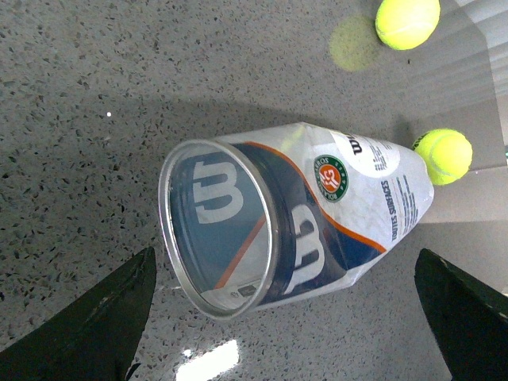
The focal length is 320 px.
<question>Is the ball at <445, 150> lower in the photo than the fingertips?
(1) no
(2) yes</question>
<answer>(1) no</answer>
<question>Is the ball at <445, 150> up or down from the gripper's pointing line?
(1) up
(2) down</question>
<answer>(2) down</answer>
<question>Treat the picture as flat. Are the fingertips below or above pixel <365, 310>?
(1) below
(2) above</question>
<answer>(2) above</answer>
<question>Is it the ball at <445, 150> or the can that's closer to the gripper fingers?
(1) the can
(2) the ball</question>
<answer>(1) the can</answer>
